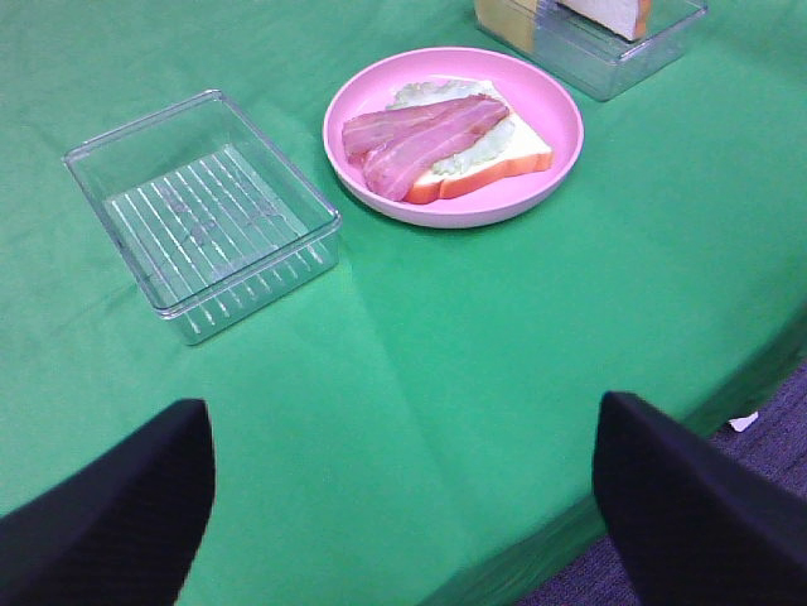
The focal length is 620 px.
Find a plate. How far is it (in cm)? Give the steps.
Pixel: (542, 101)
Edges: (323, 137), (583, 137)
Size in the image = 583 − 323 = 260 px
True size ≈ 20.8 cm
Depth = focal length × true size ÷ size in the image = 620 × 20.8 ÷ 260 = 49.6 cm
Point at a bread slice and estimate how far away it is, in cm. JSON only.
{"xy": [632, 19], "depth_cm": 60.8}
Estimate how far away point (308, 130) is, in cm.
55.9
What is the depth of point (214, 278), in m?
0.456
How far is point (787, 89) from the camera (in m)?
0.575
